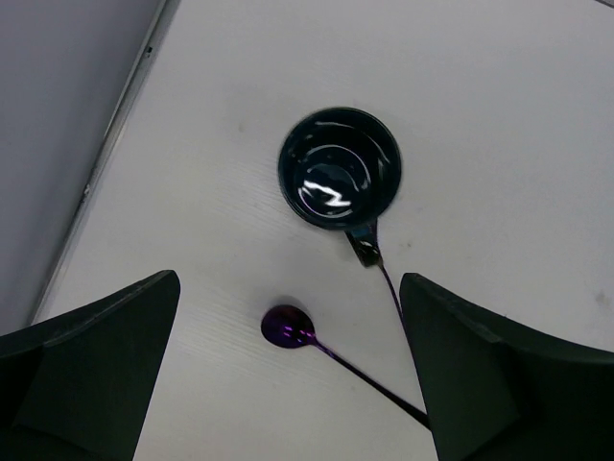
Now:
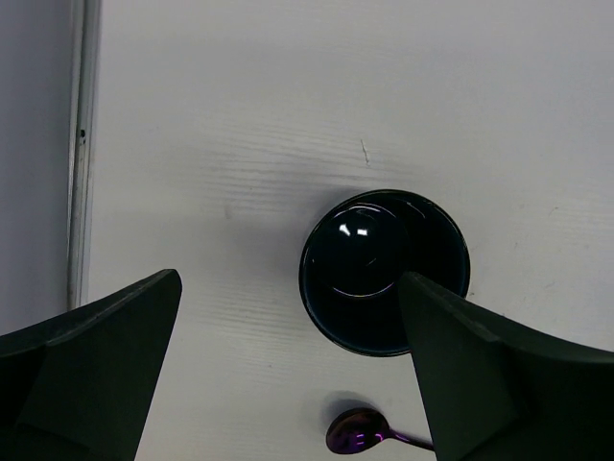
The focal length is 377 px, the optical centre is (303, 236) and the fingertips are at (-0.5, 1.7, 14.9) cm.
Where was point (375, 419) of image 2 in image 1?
[304, 319]
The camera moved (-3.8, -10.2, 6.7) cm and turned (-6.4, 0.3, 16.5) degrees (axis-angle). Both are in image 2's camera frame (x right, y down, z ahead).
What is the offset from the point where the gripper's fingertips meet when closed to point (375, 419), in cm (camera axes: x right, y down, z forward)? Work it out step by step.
Same point in image 1: (304, 319)
Lens distortion: small
Corrected for the turn = (304, 319) rotated by (6.4, -0.3, -16.5) degrees = (319, 273)
Disparity in y = 273 - 419 = -146 px
Pixels from centre = 273 - 236 = 37 px
Depth = (focal length * move down - pixels from centre * move ahead) / disparity = (377 * (-10.2) - 37 * 6.7) / (-146) = (-3845.4 - 247.9) / (-146) = -4093.3 / (-146) = 28.0 cm
Right of the camera: about 5.5 cm
Down from the camera: about 13.8 cm
From the fingertips = (right, down, depth) - fingertips = (5.5, 13.8, 28.0) - (-0.5, 1.7, 14.9) = (6.0, 12.1, 13.1) cm
If I closed now, would that point be between the fingertips? no
